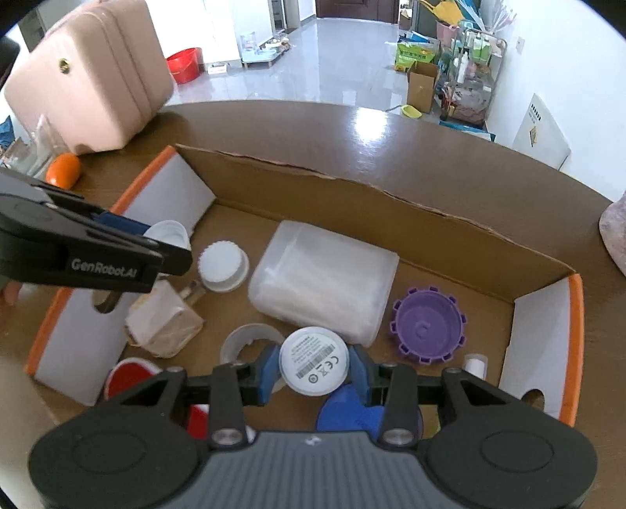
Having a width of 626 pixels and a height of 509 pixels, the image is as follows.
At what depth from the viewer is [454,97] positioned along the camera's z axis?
1.37 metres

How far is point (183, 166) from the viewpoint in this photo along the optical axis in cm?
21.9

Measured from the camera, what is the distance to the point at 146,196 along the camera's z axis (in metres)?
0.20

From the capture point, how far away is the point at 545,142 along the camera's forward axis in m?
0.69

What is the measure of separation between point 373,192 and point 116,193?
12.48 inches

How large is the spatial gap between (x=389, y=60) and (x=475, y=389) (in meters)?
2.92

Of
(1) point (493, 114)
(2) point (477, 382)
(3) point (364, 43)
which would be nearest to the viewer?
(2) point (477, 382)

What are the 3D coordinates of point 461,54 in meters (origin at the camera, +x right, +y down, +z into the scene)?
(0.846, -1.319, 1.124)

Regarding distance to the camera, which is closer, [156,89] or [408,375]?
[408,375]

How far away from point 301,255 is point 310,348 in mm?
61

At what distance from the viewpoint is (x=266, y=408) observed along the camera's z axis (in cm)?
18.0

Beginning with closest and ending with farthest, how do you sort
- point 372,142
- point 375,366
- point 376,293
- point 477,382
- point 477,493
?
point 477,493
point 477,382
point 375,366
point 376,293
point 372,142

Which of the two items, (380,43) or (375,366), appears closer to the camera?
(375,366)

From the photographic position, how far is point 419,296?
0.19 m

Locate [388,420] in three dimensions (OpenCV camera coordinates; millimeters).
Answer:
(18, 33, 64)

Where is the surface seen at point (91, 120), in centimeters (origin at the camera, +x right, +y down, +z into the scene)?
(-30.9, -22.6, 26.5)

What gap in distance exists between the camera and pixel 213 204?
26.0cm

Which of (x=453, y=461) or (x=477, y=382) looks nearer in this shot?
(x=453, y=461)

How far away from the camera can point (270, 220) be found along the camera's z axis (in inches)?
9.74

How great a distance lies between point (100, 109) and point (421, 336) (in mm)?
440

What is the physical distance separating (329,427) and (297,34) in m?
3.86

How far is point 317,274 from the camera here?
175 millimetres

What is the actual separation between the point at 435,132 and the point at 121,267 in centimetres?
35.9
